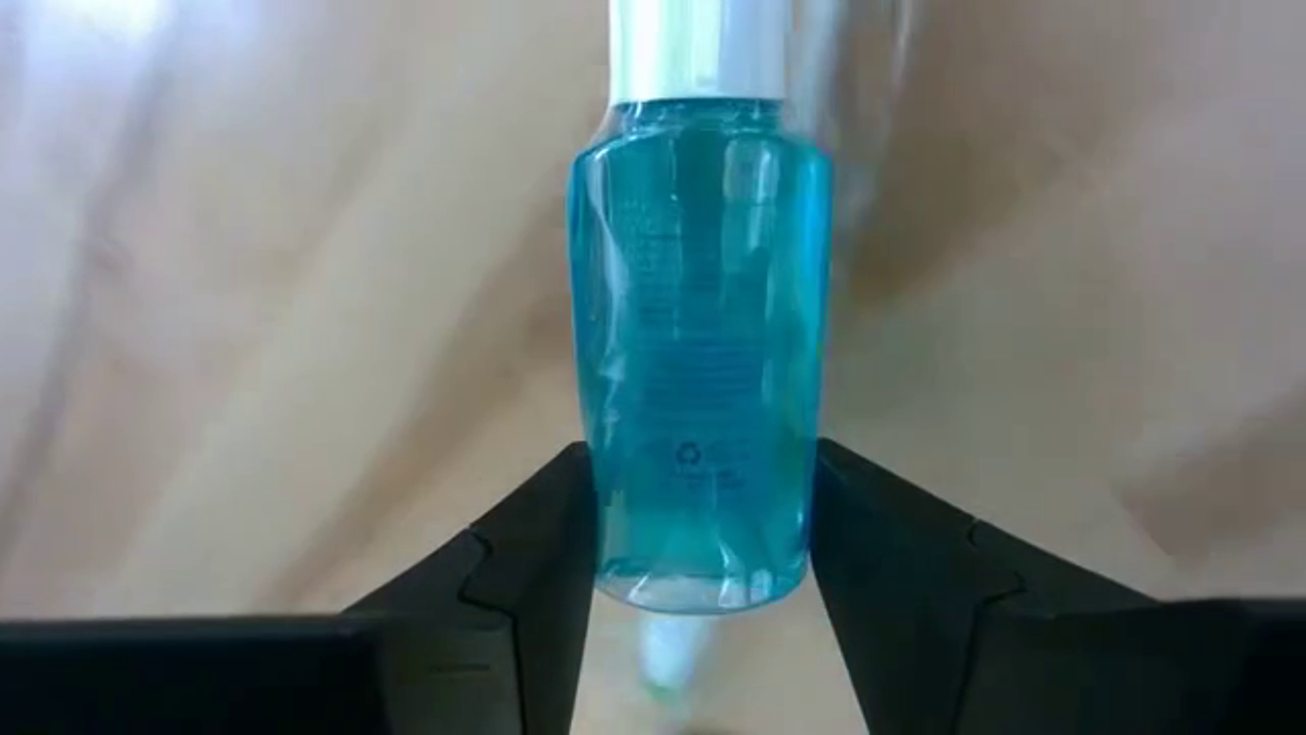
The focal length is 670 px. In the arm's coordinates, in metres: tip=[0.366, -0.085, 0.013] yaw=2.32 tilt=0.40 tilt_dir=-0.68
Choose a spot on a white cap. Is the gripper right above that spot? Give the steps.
White cap: at (694, 47)
Spot straight below the gripper: (712, 476)
Gap right in the image: about -0.002 m
Gap up in the image: about 0.064 m
Image right, in the arm's axes = (cos(yaw), sin(yaw)) = (cos(2.32), sin(2.32)) = (-0.681, 0.732)
Image up, in the arm's axes = (-sin(yaw), cos(yaw)) = (-0.732, -0.681)
Move = gap right * image right + gap up * image up = -0.002 * (-0.681, 0.732) + 0.064 * (-0.732, -0.681) = (-0.045, -0.045) m
Target = tip + move = (0.366, -0.085) + (-0.045, -0.045) = (0.321, -0.130) m
Distance to move = sqrt((-0.045)^2 + (-0.045)^2) = 0.064 m
Lined up (within 0.02 m)? 0.064 >= 0.02, so no
